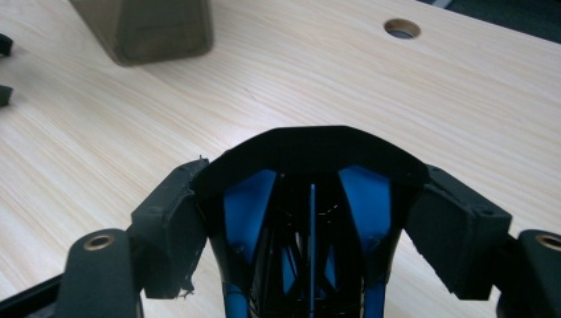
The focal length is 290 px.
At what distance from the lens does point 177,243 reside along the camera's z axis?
7.0 cm

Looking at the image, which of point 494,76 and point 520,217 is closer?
point 520,217

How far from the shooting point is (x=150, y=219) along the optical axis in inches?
2.53

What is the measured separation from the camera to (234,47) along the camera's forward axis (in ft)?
1.186

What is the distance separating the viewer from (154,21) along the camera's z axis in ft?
1.003

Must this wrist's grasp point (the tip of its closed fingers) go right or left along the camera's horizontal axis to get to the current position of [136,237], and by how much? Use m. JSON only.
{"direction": "left", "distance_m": 0.042}

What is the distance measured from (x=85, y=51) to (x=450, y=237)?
0.428 m

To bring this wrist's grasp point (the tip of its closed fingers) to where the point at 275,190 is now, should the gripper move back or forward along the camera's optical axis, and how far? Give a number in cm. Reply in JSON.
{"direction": "back", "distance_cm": 3.4}

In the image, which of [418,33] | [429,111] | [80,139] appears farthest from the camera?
[418,33]

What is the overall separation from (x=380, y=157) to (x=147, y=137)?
258 millimetres

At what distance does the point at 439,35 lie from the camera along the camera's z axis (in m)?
0.383

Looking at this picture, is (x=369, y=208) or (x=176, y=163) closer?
(x=369, y=208)

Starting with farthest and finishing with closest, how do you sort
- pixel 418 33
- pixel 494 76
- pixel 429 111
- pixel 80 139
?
pixel 418 33, pixel 494 76, pixel 429 111, pixel 80 139

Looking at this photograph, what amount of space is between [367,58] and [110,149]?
303 mm

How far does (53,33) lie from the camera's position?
0.373 metres

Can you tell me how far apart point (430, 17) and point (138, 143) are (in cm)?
42.0

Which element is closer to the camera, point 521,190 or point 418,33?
point 521,190

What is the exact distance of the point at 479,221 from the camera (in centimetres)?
6.3

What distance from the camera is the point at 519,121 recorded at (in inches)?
11.63

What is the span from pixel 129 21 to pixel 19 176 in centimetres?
18.2

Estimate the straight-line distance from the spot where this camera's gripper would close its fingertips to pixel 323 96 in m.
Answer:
0.220

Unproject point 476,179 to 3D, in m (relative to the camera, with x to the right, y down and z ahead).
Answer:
(0.177, 0.018, 0.255)

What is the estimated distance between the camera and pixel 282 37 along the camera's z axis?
375 mm

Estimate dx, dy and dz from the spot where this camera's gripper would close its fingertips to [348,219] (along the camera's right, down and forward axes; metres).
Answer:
(0.011, 0.009, -0.031)

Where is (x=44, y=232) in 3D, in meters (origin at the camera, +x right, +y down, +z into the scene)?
(-0.186, 0.057, 0.225)

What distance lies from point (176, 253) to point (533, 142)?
348 mm

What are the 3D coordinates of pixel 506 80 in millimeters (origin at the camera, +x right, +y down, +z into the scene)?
(265, -93, 332)
